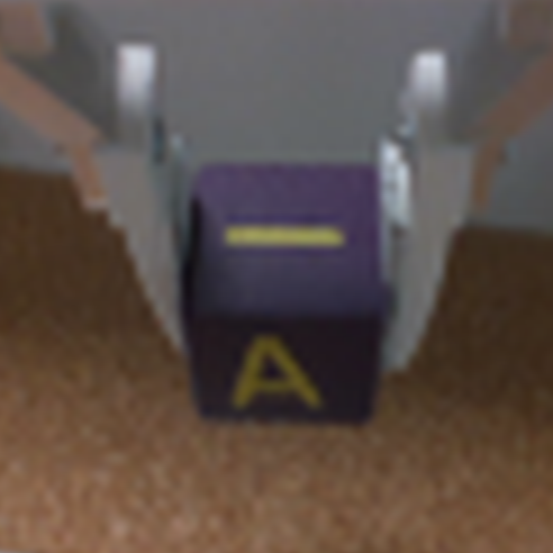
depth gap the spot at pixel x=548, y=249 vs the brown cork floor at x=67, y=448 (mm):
165
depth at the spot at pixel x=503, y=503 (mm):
264
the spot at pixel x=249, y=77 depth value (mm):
454
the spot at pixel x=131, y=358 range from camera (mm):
336
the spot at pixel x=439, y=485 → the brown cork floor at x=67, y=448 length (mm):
110
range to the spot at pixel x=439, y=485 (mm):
271
